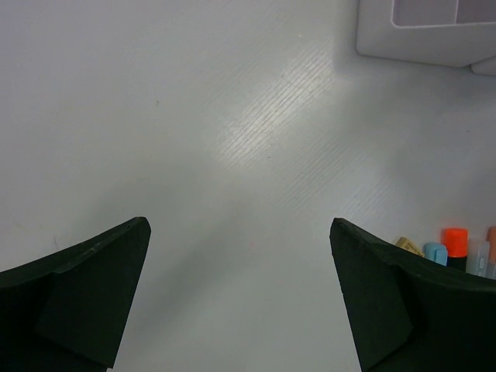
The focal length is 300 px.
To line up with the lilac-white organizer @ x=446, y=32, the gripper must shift right.
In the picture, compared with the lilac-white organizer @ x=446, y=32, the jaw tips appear lower.
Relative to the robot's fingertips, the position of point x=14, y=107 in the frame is higher.
